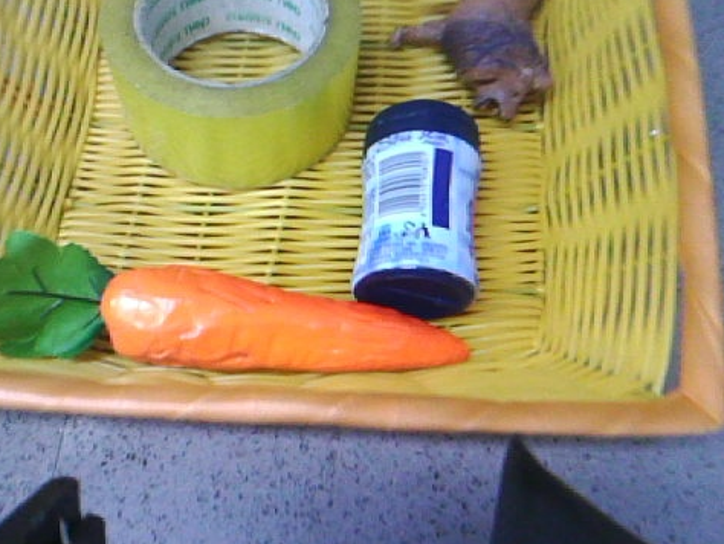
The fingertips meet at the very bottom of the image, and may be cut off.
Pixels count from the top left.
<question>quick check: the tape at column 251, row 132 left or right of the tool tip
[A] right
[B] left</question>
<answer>B</answer>
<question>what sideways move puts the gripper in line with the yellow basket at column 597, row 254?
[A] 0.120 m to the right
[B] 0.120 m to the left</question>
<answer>A</answer>
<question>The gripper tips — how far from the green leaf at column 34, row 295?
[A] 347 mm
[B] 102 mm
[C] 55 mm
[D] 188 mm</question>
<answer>D</answer>
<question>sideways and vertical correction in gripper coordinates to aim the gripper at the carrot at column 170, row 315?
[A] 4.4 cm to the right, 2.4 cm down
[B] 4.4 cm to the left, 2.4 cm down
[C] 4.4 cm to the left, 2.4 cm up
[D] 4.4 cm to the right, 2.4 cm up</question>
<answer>B</answer>
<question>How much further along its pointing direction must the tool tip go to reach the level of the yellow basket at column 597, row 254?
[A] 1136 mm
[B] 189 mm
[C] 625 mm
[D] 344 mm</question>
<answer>B</answer>
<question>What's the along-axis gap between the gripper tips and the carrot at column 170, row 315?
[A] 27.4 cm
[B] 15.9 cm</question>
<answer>B</answer>
